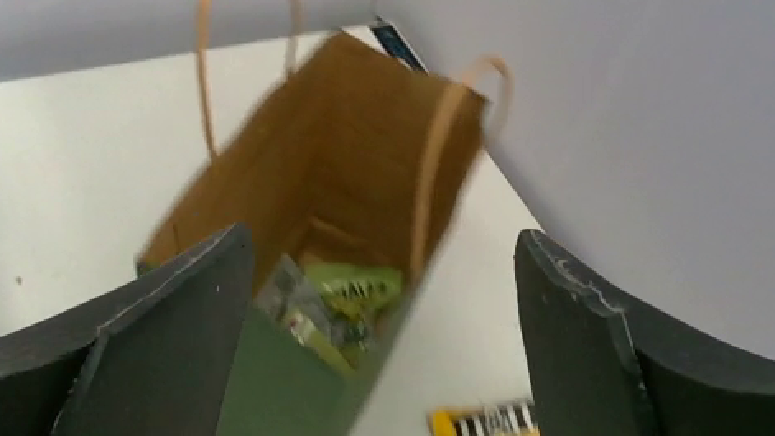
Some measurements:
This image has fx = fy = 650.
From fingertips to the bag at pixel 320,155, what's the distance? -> 36.5 centimetres
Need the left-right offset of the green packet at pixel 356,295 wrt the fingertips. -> 4.4 centimetres left
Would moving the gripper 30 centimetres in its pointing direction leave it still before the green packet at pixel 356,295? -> no
